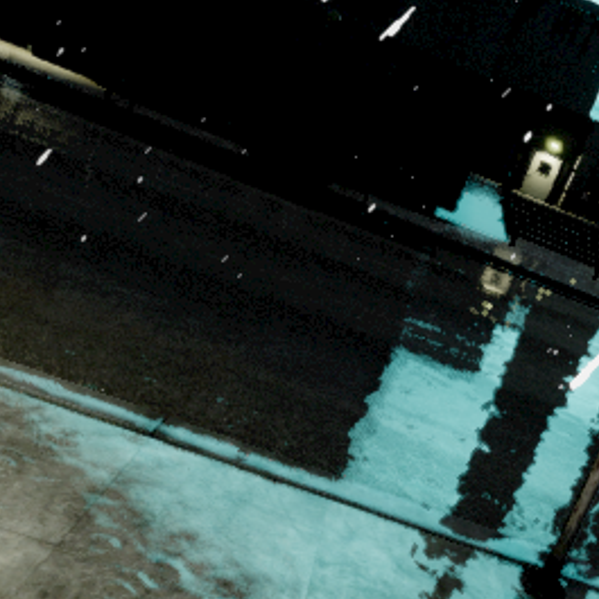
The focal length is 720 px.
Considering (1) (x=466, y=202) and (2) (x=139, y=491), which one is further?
(1) (x=466, y=202)

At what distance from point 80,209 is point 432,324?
5397 millimetres

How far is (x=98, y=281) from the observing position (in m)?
8.45

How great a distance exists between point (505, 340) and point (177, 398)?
24.1 feet

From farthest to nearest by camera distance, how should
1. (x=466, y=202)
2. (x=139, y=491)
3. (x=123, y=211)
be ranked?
(x=466, y=202), (x=123, y=211), (x=139, y=491)

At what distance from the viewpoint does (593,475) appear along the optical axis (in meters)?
4.52

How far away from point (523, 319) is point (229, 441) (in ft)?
34.0

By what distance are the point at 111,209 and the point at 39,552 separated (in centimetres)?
812

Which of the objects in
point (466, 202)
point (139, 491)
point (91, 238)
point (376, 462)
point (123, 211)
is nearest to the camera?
point (139, 491)

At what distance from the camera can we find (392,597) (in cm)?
429

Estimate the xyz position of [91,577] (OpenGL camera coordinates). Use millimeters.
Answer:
(-920, -1309, -3840)

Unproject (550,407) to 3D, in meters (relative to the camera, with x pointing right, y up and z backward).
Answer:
(3.45, -1.49, -9.47)

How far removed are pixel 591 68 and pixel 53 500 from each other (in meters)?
53.9

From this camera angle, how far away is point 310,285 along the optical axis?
1122 cm

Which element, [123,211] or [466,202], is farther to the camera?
[466,202]

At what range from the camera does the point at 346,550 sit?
4606mm

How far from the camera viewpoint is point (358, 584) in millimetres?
4321

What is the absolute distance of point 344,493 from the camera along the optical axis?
5179mm

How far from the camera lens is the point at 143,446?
16.6ft

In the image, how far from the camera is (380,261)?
14.9m

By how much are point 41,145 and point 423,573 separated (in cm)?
1155

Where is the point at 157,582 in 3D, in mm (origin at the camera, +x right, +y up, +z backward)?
(-640, -1386, -3922)
